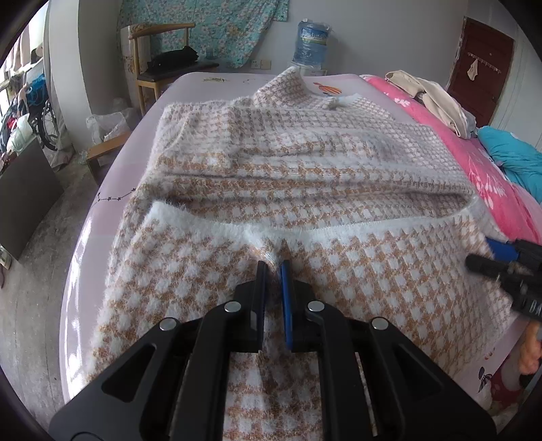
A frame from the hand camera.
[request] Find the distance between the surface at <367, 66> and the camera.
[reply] 1.512 m.
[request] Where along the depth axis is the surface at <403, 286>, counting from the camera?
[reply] 0.111 m.
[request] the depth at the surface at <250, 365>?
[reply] 0.087 m.
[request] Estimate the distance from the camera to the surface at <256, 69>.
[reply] 1.443 m.
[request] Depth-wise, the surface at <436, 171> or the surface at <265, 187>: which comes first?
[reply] The surface at <265, 187>.
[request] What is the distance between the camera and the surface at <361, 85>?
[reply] 0.482 m.
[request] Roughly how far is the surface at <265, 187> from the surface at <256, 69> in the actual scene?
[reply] 1.771 m.
